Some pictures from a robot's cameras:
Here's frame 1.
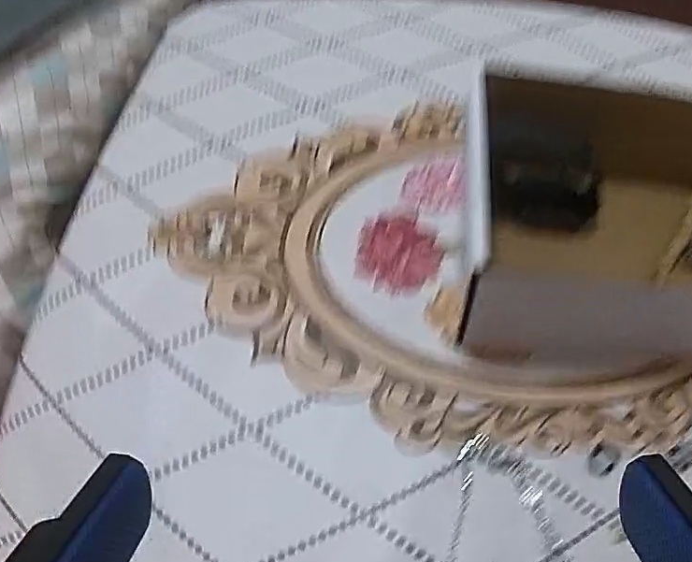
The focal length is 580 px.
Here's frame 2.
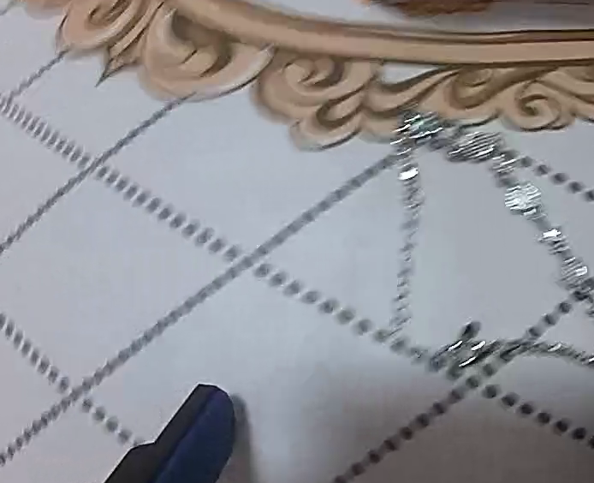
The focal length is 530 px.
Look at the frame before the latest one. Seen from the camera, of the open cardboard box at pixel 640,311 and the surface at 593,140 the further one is the surface at 593,140.
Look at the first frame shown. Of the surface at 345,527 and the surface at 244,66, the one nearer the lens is the surface at 345,527.
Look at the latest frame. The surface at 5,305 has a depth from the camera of 5.9 inches.
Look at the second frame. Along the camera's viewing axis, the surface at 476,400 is 4.4 inches out.
